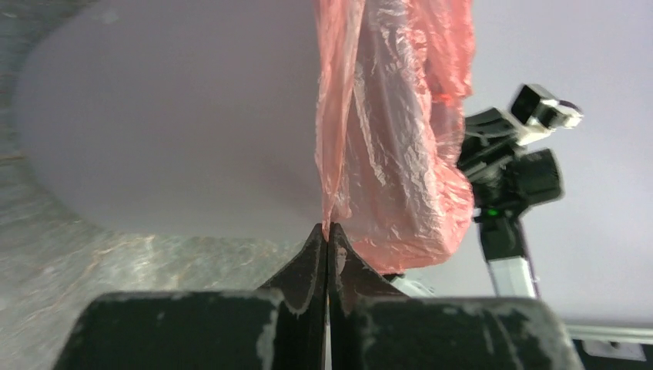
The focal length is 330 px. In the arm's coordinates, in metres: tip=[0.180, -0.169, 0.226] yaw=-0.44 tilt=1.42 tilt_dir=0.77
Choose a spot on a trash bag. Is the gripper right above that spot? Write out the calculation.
Trash bag: at (395, 42)
Spot straight below the gripper: (327, 227)
Error right in the image ≈ -0.042 m (measured in the arm's xy plane; from this camera angle, the point appears right of the landing spot)
Error up in the image ≈ 0.052 m
Image right, in the arm's axes = (cos(yaw), sin(yaw)) = (cos(-0.44), sin(-0.44)) = (0.905, -0.426)
Image up, in the arm's axes = (-sin(yaw), cos(yaw)) = (0.426, 0.905)
Move = error right × image right + error up × image up = -0.042 × (0.905, -0.426) + 0.052 × (0.426, 0.905) = (-0.016, 0.065) m
New position = tip + move = (0.180, -0.169) + (-0.016, 0.065) = (0.164, -0.104) m
Length of the move = √((-0.016)² + 0.065²) = 0.067 m
Lined up (within 0.02 m)? 0.067 ≥ 0.02, so no
